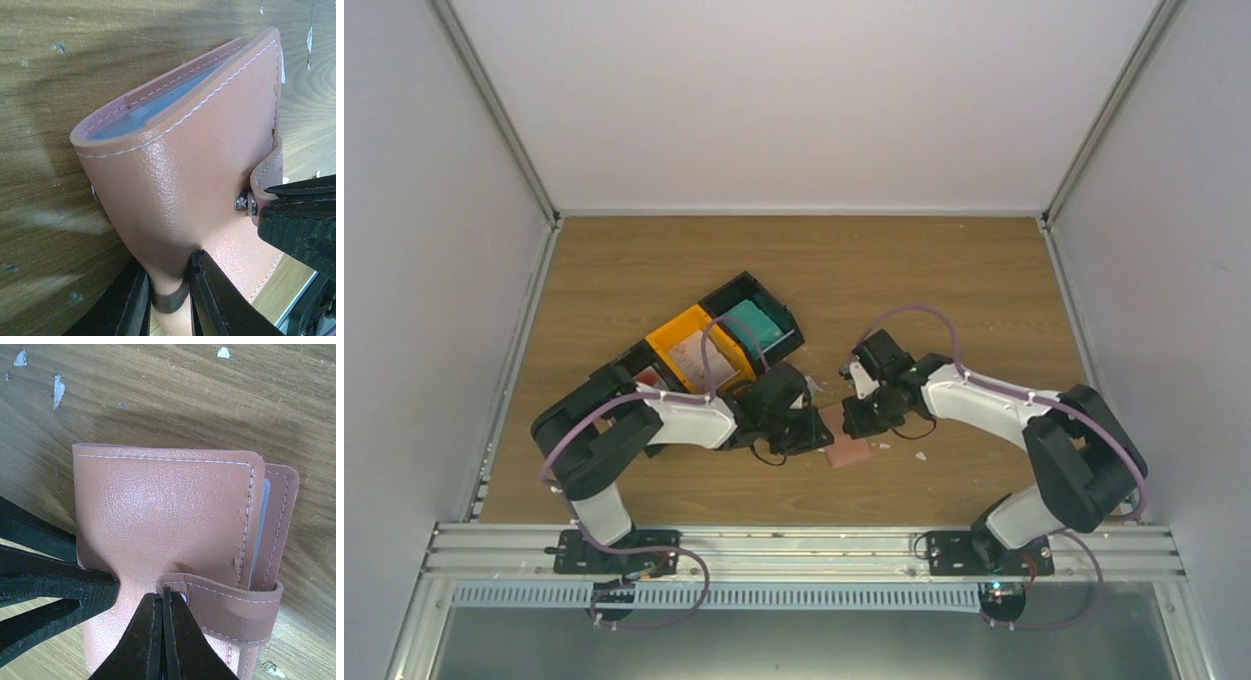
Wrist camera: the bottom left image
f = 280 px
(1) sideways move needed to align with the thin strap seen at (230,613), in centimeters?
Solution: Looks like 2.3 centimeters right.
